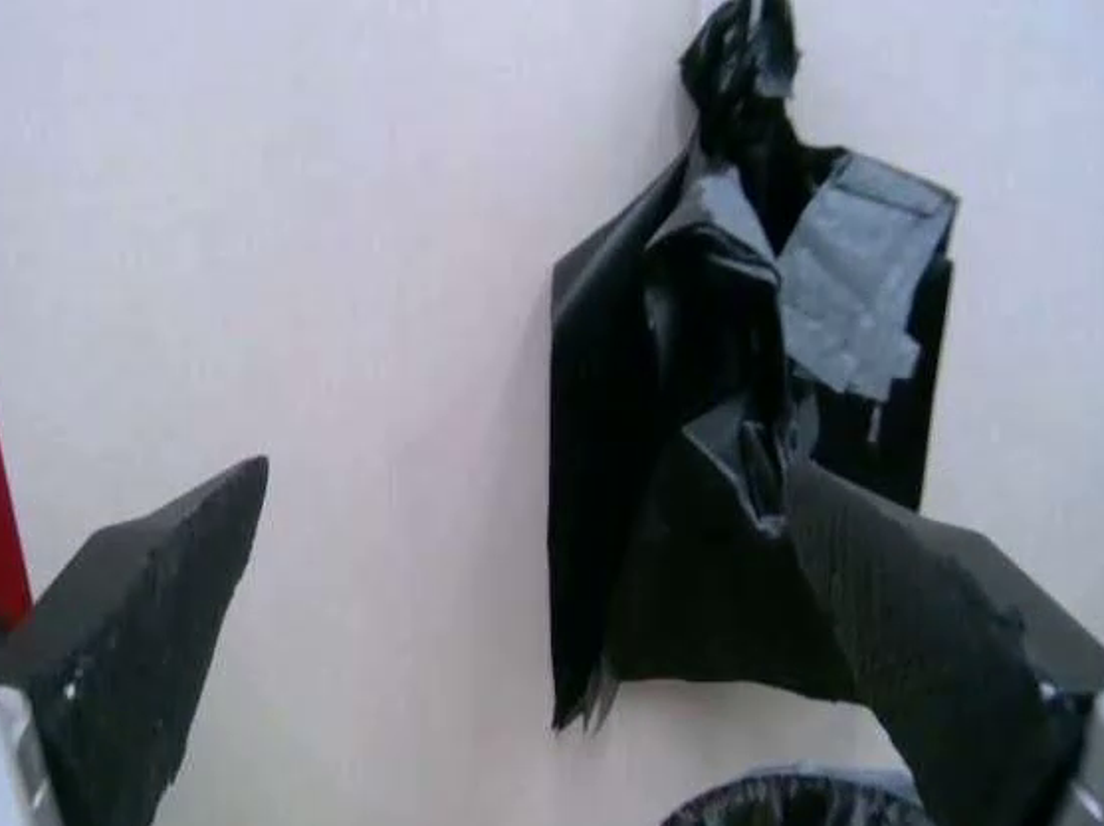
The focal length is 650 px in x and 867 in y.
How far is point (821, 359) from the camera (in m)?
0.420
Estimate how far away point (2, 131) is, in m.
0.468
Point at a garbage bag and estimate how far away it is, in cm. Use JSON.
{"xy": [750, 319], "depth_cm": 39.5}
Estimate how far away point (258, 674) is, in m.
0.562
